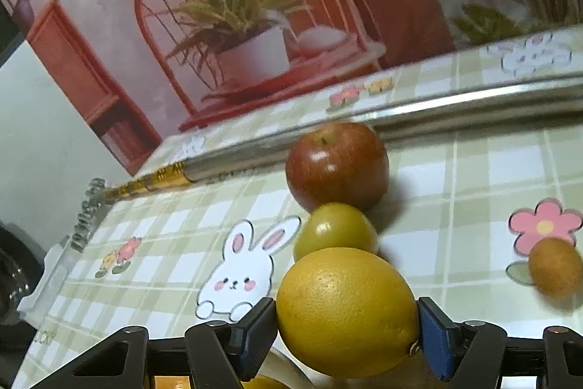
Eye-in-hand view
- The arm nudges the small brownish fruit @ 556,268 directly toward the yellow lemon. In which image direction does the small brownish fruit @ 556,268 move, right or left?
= left
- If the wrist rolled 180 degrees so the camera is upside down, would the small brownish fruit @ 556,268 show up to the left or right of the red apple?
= left
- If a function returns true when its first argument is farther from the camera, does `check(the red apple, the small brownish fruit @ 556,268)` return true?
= yes
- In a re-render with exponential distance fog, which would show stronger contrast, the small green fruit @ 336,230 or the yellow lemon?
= the yellow lemon
